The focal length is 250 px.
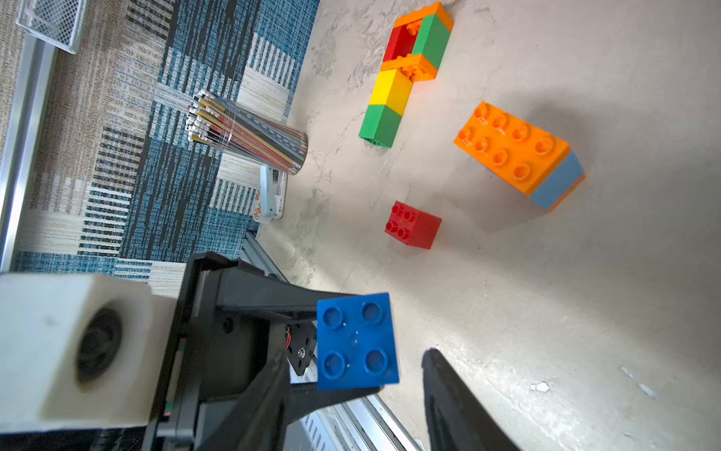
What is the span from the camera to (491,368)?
7.78 inches

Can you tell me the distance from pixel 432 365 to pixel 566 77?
0.23m

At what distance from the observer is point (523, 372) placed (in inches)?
7.19

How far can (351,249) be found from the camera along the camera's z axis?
1.142 ft

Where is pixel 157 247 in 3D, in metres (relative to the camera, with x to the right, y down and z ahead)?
(-0.456, 0.050, 0.581)

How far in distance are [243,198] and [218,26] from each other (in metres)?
0.35

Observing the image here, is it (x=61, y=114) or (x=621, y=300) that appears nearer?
(x=621, y=300)

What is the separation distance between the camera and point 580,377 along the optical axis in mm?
160

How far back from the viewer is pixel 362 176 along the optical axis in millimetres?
357

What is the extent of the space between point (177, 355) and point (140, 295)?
40 millimetres

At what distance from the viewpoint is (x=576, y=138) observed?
18.2 cm

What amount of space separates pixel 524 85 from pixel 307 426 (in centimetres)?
44.8

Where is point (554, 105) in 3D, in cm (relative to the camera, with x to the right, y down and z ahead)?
(15.3, -8.5, 19.5)

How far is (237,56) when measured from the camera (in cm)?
56.9

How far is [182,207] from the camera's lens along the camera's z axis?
588 millimetres

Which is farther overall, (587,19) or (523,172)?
(587,19)

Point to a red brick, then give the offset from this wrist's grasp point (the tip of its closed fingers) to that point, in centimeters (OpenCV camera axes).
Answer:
(414, 225), offset (5.2, -4.9, 13.7)

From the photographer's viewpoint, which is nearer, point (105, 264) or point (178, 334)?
point (178, 334)
